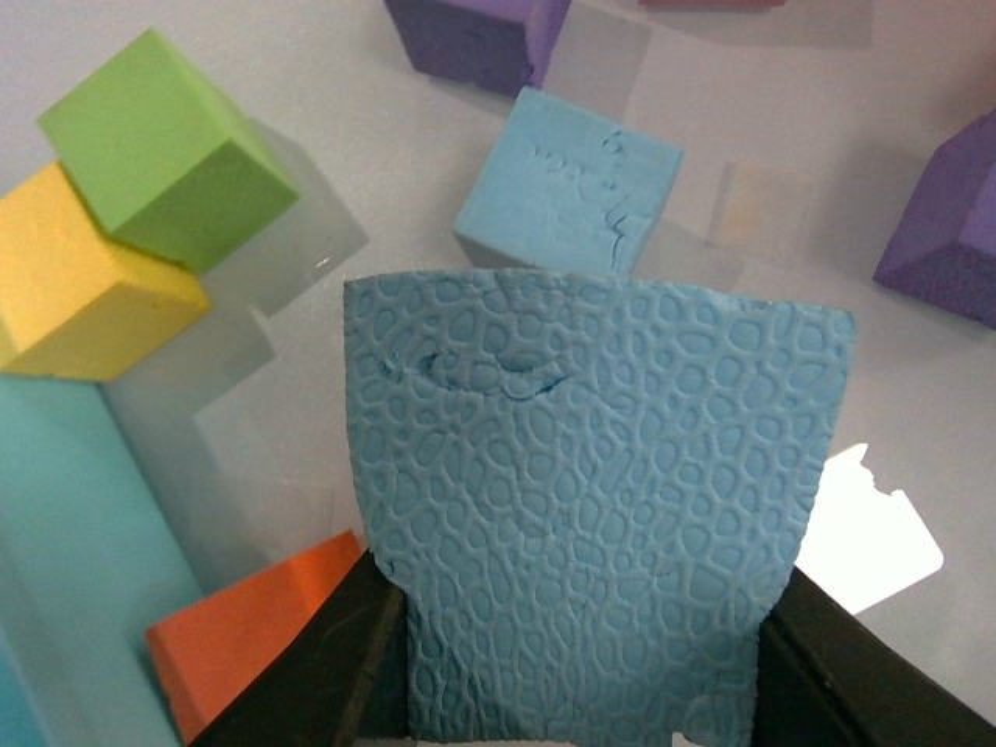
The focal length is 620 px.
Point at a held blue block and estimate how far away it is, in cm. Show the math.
Location: (601, 497)
Edge pixels: (358, 499), (808, 519)
Size in the image = √((808 - 358)² + (519 - 499)²) = 450 px
Real size ≈ 5.4 cm
Depth = focal length · real size / size in the image = 620 · 5.4 / 450 = 7.4 cm
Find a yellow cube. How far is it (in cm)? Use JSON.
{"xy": [84, 282], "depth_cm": 23.4}
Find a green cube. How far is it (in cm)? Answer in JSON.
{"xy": [162, 148], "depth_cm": 23.3}
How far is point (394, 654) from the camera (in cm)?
7.2
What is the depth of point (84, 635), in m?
0.199
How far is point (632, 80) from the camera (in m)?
0.280
